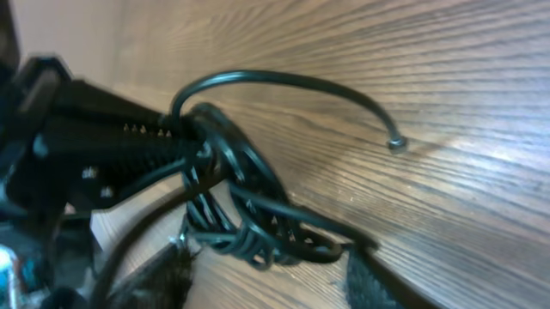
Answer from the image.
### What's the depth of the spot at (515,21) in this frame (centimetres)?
Approx. 17.0 cm

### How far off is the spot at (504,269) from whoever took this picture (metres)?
Approx. 0.164 m

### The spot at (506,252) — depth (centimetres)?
Approx. 16.4 cm

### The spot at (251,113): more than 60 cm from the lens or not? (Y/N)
N

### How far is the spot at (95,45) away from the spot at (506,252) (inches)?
Approx. 36.1 in

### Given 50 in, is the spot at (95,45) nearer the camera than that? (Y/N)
Y

